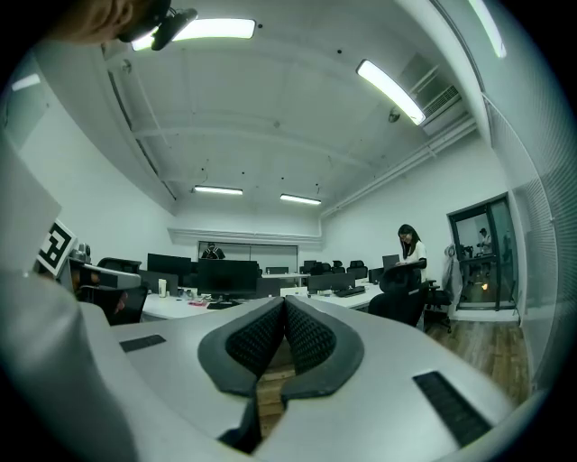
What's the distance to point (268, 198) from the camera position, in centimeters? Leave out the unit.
464

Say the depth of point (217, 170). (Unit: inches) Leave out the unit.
125

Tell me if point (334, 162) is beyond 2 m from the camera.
Yes.

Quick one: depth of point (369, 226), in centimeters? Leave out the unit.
321

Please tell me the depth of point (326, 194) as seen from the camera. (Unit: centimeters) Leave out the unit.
443

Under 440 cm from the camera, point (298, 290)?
Yes.

